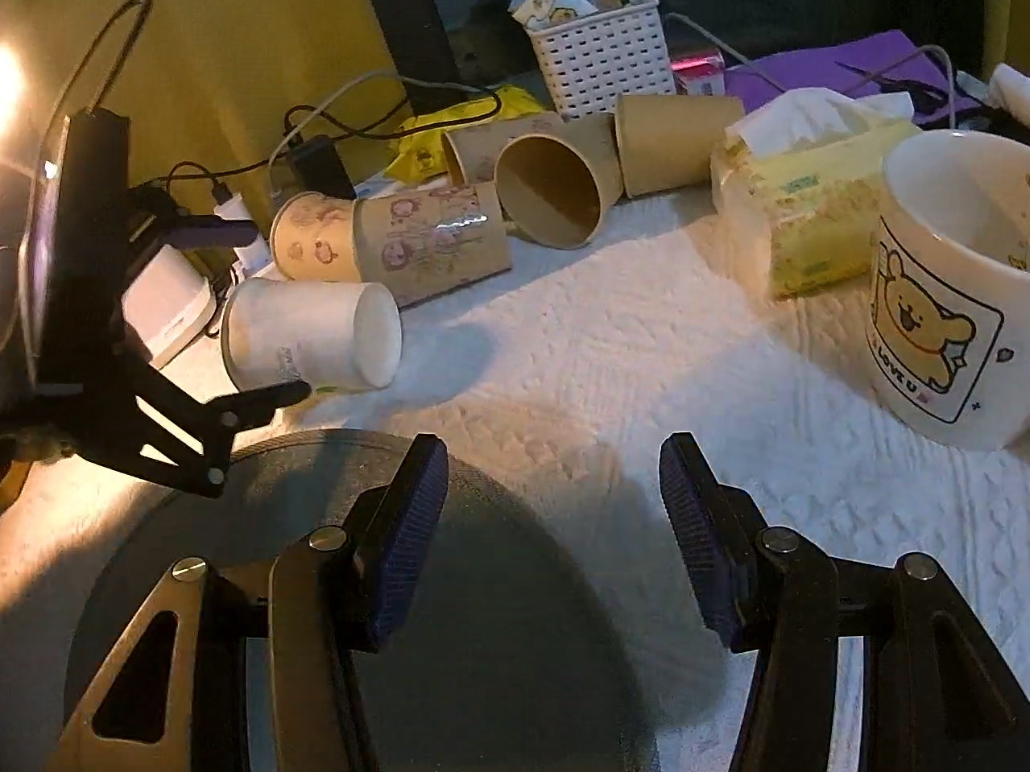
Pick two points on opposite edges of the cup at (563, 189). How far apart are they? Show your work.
Real span ≈ 6.9 cm
Opposite edges: (549, 135), (579, 246)
Span in pixels = √((579 - 549)² + (246 - 135)²) = 115 px
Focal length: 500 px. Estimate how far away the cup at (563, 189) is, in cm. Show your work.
Depth = focal length × real span / span in pixels = 500 × 6.9 / 115 = 30.0 cm
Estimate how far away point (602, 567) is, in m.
0.147
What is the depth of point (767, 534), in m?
0.076
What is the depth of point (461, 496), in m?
0.180
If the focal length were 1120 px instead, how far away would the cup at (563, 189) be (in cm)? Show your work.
Depth = focal length × real span / span in pixels = 1120 × 6.9 / 115 = 67.2 cm
